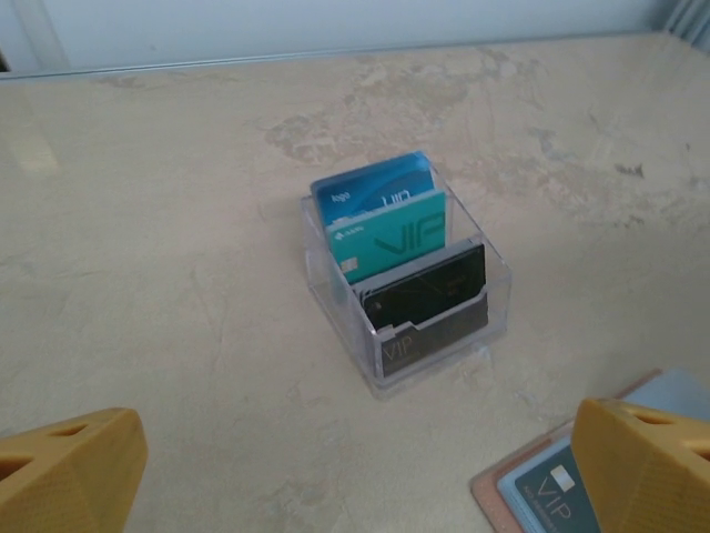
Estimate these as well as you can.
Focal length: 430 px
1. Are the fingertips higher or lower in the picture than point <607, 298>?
Lower.
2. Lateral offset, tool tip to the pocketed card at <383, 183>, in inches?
0.8 in right.
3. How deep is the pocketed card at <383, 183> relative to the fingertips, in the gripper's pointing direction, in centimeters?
About 21.0 cm.
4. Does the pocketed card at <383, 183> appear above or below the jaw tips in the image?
Above.
